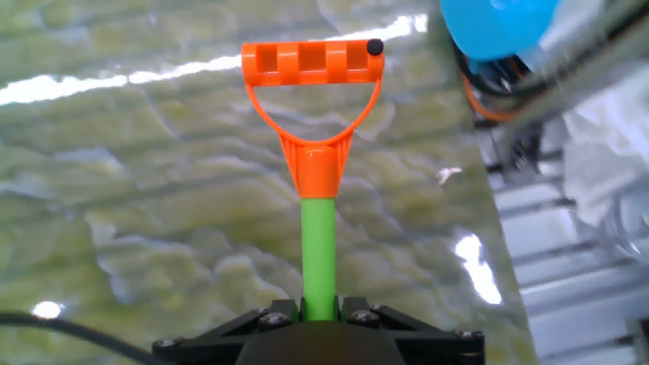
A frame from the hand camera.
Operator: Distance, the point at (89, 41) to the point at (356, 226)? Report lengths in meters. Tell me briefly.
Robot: The estimated distance from the point at (356, 226) to the point at (89, 41) is 0.282 meters.
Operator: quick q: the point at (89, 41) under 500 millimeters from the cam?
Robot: Yes
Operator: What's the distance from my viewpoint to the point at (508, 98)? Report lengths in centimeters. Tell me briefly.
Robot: The point at (508, 98) is at a depth of 35.5 centimeters.
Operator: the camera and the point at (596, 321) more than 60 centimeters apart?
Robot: No
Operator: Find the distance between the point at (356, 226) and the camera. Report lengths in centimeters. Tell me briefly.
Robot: The distance from the camera to the point at (356, 226) is 38.4 centimeters.
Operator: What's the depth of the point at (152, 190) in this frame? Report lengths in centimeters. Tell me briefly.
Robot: The camera sees the point at (152, 190) at a depth of 38.3 centimeters.
